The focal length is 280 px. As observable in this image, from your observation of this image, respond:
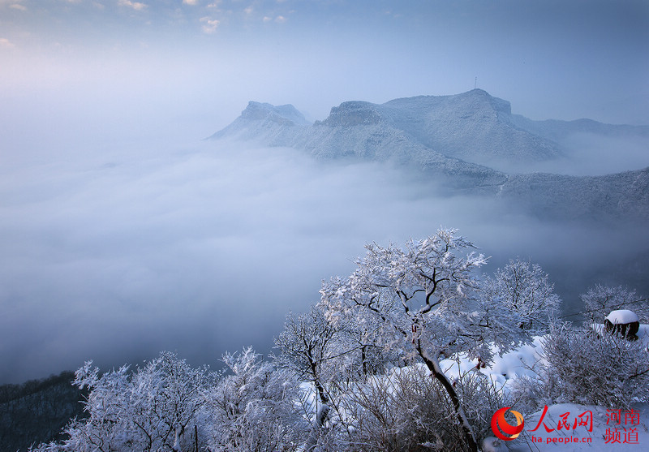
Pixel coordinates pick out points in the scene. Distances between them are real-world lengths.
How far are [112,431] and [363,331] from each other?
14075 millimetres

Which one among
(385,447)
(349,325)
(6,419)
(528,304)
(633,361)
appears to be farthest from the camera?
(6,419)

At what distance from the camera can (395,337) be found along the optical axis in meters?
9.56

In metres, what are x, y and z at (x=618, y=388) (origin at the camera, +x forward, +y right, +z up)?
(8.12, 8.43, -4.65)

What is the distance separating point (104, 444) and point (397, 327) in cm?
1567

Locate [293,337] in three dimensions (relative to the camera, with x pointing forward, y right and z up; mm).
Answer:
(25297, -2786, -9915)

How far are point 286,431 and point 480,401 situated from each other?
885 cm

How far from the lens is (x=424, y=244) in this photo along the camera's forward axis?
992 centimetres

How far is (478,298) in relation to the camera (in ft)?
31.8

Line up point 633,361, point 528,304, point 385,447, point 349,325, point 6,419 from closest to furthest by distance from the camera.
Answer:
point 385,447 → point 633,361 → point 349,325 → point 528,304 → point 6,419

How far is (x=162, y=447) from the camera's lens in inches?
601

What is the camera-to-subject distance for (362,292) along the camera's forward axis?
9.84m

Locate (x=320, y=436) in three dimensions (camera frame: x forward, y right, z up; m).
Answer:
(9.05, -0.12, -6.70)

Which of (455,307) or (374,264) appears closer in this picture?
(455,307)

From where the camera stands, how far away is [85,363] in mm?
16922

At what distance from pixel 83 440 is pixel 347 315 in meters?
14.9

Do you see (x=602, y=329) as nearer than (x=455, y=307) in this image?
No

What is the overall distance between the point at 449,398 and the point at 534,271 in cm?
4126

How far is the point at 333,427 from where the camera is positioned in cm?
926

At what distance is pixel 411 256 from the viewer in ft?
31.9

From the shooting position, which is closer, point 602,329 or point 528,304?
point 602,329

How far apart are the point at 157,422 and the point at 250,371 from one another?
5556 millimetres

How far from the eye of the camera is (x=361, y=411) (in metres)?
8.20
